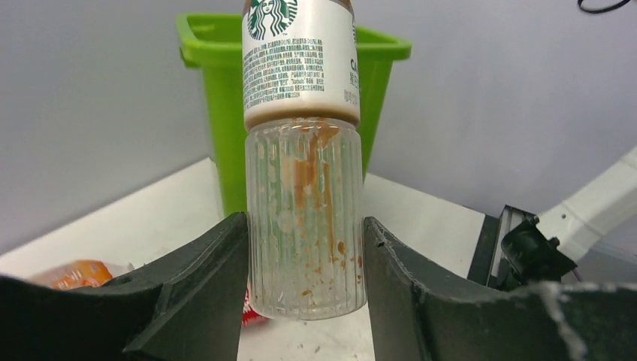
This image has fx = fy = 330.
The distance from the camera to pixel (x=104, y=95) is 61.8 cm.
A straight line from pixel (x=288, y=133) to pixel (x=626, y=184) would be 49.6 cm long.
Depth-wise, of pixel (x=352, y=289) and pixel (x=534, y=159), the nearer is pixel (x=352, y=289).
